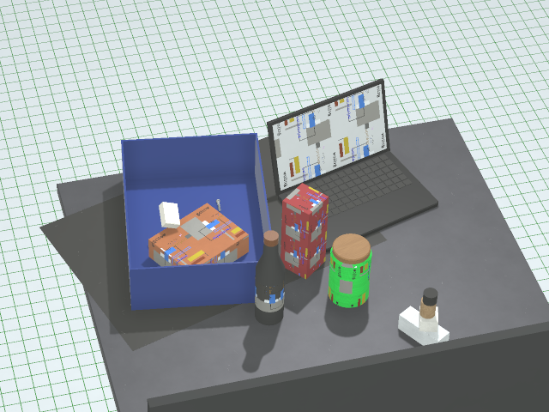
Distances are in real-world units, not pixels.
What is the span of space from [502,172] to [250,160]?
146.7 cm

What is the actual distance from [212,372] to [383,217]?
0.575 meters

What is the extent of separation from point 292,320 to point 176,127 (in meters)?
1.785

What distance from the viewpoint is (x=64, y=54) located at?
5.771 m

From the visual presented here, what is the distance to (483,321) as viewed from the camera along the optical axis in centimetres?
385.0

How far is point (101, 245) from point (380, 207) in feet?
2.026

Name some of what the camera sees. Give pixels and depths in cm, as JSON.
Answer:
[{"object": "bottle", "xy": [269, 282], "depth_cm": 374.3}, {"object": "box", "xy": [199, 240], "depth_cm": 392.6}]

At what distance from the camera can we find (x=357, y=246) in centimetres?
379.8

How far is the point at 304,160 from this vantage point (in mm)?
4098

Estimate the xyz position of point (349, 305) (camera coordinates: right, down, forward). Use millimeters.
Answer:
(156, 206, 3857)

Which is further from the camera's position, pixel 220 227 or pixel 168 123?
pixel 168 123

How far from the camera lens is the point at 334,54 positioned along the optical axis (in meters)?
5.797

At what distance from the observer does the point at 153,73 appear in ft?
18.742

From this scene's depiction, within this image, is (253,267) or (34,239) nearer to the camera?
(253,267)

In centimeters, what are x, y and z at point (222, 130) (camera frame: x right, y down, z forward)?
(-15.5, -22.7, 552.6)

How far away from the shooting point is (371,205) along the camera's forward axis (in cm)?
408.0

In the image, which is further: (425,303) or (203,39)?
(203,39)

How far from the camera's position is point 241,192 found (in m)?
4.115
